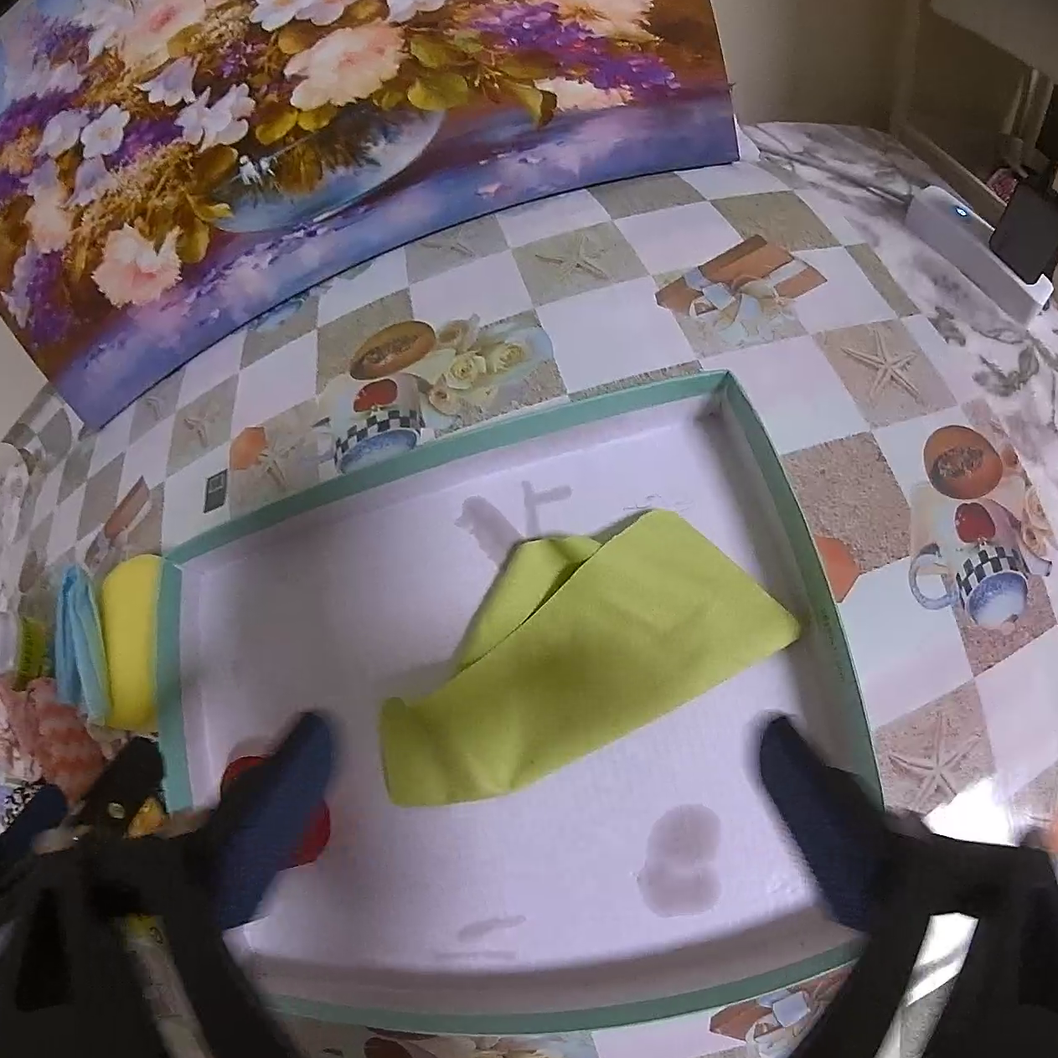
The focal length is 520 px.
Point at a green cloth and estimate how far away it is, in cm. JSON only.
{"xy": [589, 638], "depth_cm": 19.0}
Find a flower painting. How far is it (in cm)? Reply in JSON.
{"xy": [332, 147], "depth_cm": 22.6}
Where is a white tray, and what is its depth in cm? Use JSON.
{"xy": [496, 914], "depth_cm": 16.9}
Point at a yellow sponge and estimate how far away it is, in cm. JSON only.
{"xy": [128, 596], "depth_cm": 21.1}
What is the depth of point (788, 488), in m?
0.168
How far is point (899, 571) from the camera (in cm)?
17.9
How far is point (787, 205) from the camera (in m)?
0.247
